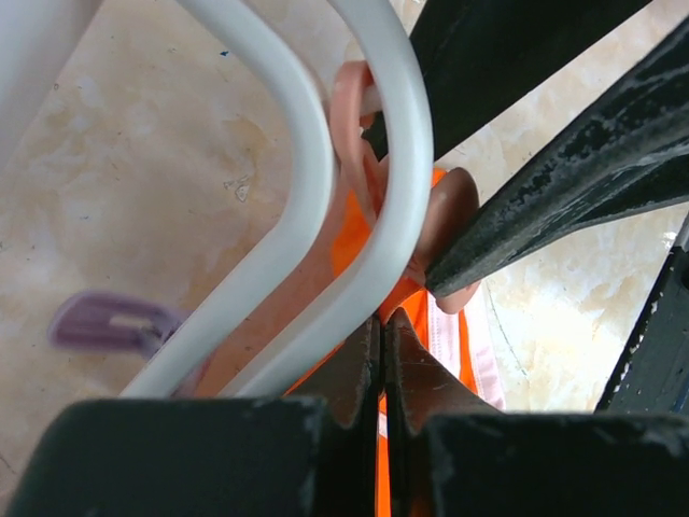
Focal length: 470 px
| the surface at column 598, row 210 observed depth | 77 mm |
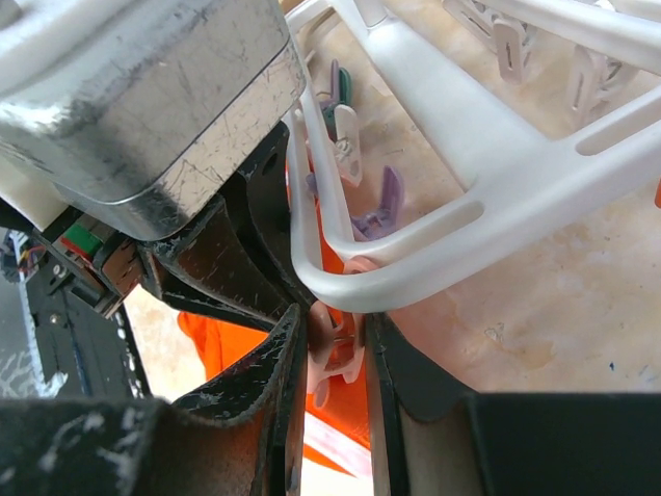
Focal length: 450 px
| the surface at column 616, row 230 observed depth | 241 mm |
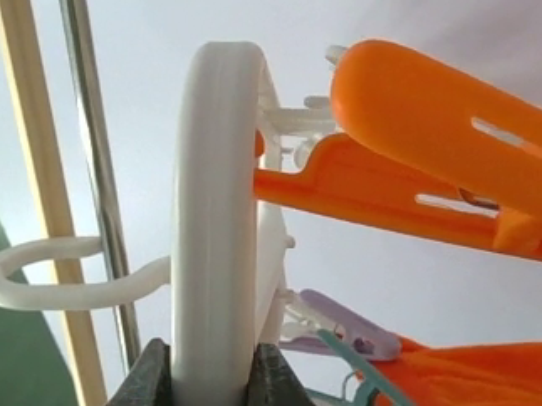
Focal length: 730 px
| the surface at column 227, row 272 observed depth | 117 mm |
